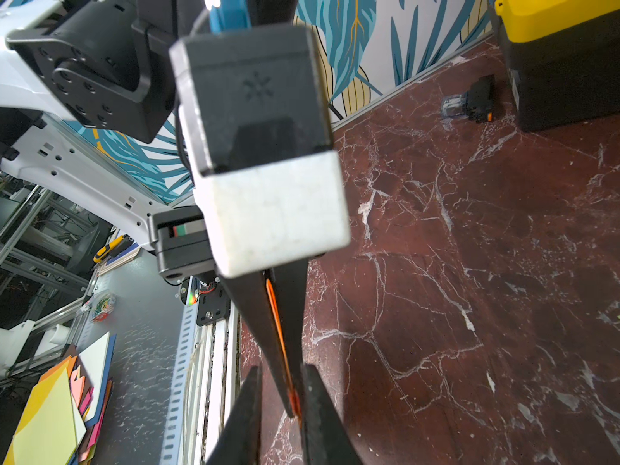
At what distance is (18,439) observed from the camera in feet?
1.573

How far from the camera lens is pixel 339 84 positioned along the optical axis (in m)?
0.599

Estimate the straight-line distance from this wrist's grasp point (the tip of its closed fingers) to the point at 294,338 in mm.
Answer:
30

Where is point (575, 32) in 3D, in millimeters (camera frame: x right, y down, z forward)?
(242, -172, 270)

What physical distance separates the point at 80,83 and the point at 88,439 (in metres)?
0.548

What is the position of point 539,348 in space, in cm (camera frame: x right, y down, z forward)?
(20.8, 10.0, 26.8)

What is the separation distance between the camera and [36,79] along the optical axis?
0.146m

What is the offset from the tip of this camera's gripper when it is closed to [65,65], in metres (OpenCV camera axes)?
(-0.130, -0.139, 0.037)

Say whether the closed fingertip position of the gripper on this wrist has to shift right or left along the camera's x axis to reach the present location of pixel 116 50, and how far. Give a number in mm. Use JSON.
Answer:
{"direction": "left", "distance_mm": 102}

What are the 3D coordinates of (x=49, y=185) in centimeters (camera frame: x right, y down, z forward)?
(-32.2, -5.4, 28.6)

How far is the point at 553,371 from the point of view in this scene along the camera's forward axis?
0.257 meters

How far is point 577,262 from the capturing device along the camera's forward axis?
28.9 cm

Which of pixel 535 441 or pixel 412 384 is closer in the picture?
pixel 535 441

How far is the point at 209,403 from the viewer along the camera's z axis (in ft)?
1.237

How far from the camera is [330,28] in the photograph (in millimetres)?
519

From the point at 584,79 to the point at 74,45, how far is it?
457mm

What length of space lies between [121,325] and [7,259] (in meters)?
1.955

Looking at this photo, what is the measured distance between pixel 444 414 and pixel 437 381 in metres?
0.026

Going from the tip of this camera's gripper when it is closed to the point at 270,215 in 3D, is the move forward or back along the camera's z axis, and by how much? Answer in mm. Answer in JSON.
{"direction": "back", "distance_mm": 43}

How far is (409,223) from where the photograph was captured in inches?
15.34

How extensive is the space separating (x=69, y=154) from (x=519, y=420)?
536mm

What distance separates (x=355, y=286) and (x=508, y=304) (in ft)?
0.534

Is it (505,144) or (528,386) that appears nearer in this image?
(528,386)

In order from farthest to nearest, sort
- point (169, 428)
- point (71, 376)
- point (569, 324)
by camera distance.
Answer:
point (71, 376)
point (169, 428)
point (569, 324)

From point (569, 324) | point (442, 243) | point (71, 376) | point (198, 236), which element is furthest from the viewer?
point (71, 376)

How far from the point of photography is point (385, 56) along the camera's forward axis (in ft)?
1.893

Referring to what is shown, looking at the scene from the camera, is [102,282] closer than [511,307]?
No
